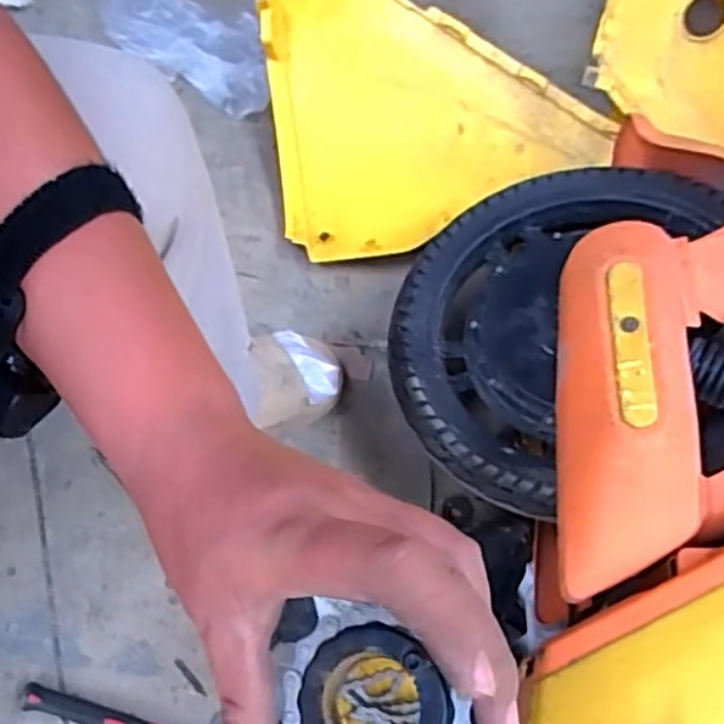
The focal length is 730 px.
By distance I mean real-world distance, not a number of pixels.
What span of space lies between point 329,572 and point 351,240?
2.512ft

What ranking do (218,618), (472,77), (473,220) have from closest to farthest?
(218,618), (473,220), (472,77)

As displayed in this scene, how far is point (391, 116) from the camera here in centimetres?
97.8

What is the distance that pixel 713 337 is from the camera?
662mm

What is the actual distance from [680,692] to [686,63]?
66.3 cm

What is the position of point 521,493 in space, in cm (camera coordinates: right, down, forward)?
(14.6, 13.1, 70.8)

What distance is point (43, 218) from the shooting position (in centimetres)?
28.7

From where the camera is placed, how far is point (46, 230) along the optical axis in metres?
0.287

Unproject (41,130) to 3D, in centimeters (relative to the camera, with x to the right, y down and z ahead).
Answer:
(-12.5, -8.6, 29.0)

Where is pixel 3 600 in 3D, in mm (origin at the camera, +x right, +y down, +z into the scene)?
(-400, 264, 731)

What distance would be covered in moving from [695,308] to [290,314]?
0.451 meters

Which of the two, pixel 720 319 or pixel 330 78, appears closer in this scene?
pixel 720 319

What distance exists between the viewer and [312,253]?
954 millimetres

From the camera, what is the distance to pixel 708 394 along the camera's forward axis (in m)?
0.658

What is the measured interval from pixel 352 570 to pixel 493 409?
58.1 cm

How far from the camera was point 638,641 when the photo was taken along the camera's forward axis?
1.801 ft

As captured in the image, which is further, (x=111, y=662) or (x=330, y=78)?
(x=330, y=78)

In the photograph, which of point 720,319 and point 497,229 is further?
point 497,229

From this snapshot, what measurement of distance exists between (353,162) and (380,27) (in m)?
0.151

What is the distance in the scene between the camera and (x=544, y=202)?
2.823ft

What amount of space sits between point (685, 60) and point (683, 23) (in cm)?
3.4

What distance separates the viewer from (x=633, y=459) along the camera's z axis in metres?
0.611

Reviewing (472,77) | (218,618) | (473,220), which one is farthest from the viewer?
(472,77)
